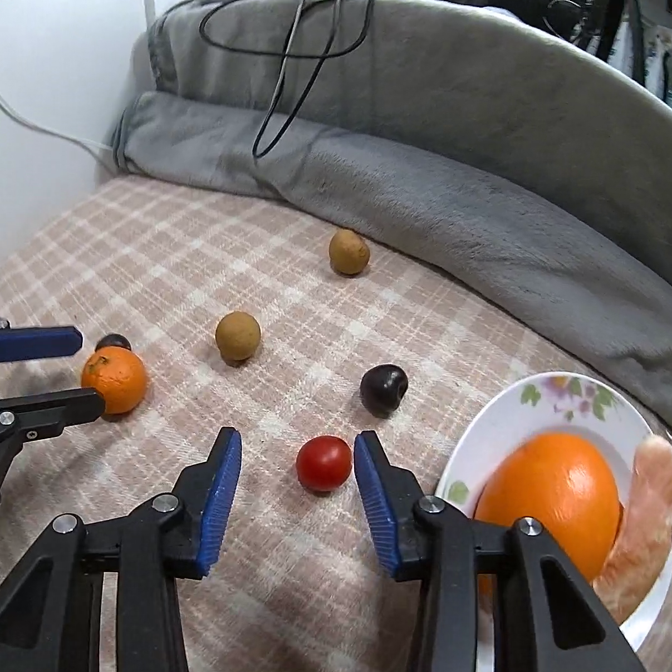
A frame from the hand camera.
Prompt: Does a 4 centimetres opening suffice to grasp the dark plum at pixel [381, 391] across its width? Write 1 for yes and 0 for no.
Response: 1

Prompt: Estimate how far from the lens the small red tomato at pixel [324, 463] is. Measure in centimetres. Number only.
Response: 13.8

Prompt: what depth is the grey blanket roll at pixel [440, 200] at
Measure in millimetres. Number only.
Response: 205

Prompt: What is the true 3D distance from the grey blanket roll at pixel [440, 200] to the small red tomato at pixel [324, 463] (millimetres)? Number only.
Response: 187

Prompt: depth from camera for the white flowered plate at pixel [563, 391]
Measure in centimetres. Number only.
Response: 14.0

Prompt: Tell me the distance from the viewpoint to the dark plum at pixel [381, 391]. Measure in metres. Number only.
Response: 0.162

